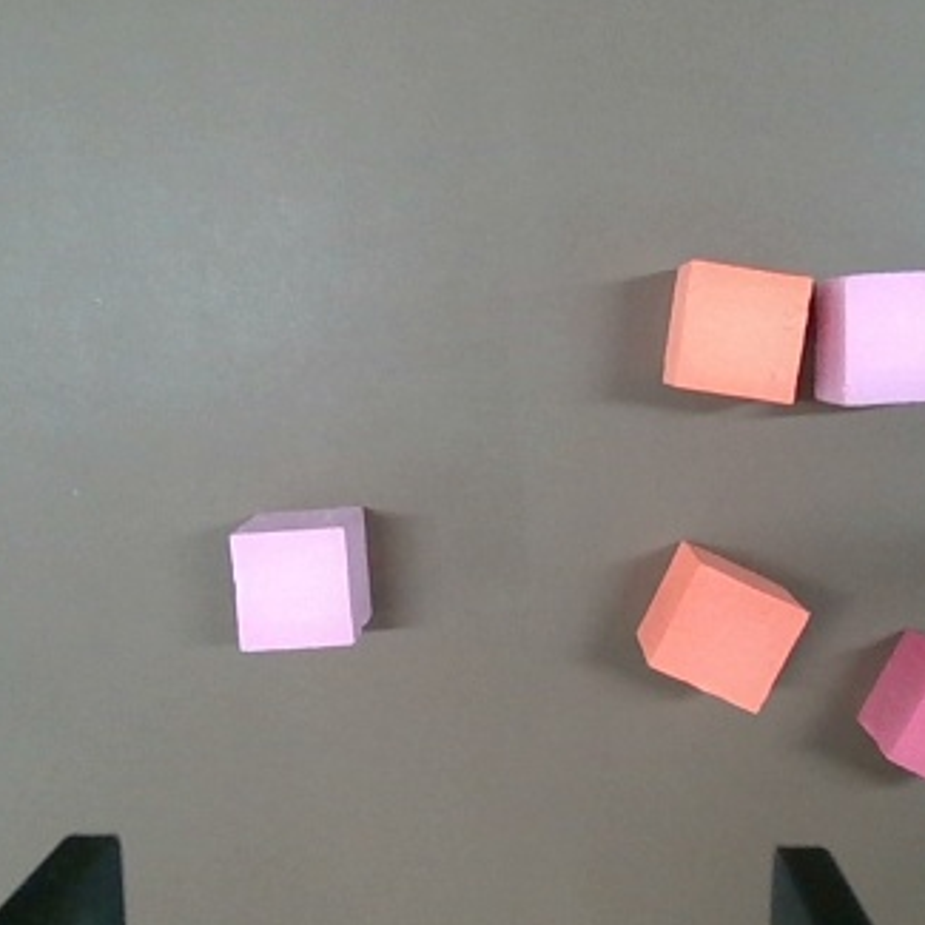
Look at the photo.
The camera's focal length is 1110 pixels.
Q: As the picture shows it, must the light pink block located at 297,562 be moved right or left so that it lines up with the unmoving gripper?
A: Right.
Q: Hey, the gripper's getting a bit close to the orange block located at 721,630 — which way should it scoot sideways to line up?
A: Right.
Q: Should the robot move its gripper left or right to get away from the pink cube located at 892,331?
A: Left.
Q: The pink cube located at 892,331 won't move. To reach it, does the light pink block located at 297,562 go up or down in the image?
A: Up.
Q: Should the pink cube located at 892,331 go down or up in the frame in order to reach the orange block located at 721,630?
A: Down.
